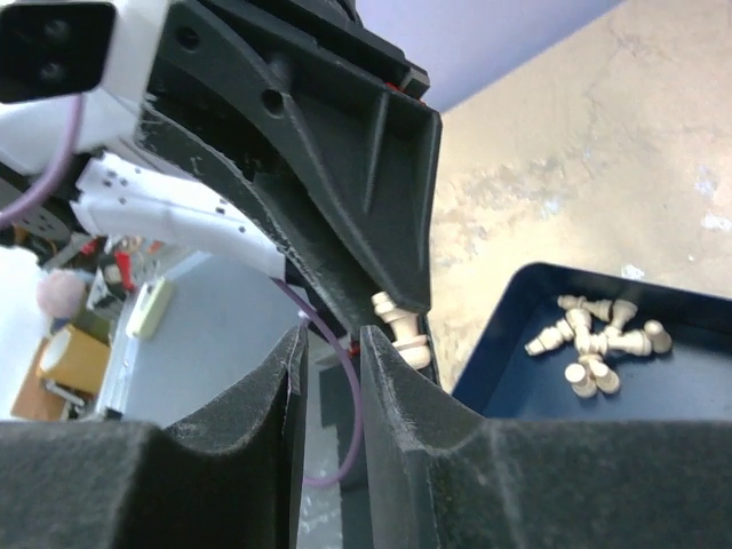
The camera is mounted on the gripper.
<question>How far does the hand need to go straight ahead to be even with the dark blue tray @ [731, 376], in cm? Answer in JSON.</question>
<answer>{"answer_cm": 6.9}</answer>
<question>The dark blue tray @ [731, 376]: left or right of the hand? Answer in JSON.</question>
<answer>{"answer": "right"}</answer>
